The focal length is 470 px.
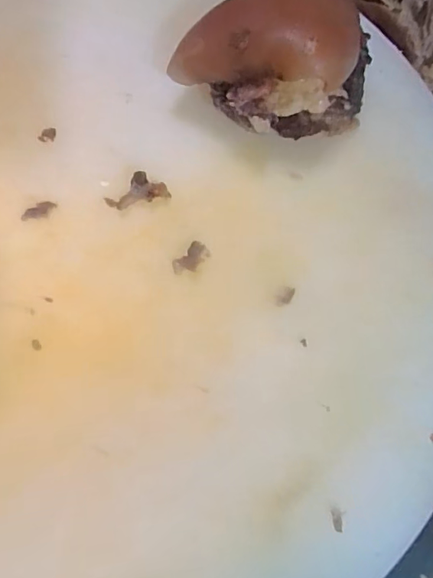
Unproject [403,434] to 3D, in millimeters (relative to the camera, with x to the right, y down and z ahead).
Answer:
(83, 64, 209)

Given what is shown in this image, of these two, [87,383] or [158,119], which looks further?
[158,119]

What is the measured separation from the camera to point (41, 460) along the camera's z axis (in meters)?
0.206

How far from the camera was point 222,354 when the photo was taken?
217 mm

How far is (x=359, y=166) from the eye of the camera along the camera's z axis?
0.235 m

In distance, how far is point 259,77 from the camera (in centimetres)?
19.7

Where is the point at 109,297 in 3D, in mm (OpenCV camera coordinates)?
(-50, 4, 222)

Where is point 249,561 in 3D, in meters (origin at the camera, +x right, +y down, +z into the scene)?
(0.014, 0.112, 0.197)

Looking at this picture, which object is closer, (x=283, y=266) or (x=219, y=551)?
(x=219, y=551)

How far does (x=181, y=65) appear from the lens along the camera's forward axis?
212mm

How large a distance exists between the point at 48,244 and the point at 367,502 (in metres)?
0.184

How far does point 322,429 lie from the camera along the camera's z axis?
0.685 ft

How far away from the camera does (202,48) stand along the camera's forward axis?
0.202 metres

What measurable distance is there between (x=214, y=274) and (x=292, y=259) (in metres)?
0.038

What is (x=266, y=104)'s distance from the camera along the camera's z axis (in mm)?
206

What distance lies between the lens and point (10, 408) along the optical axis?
210 mm

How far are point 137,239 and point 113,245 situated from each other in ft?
0.039

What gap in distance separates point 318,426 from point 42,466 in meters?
0.121

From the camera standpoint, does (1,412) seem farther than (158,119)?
No

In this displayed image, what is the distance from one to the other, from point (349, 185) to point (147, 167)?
4.01 inches

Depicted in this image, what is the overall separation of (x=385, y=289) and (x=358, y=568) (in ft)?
0.393
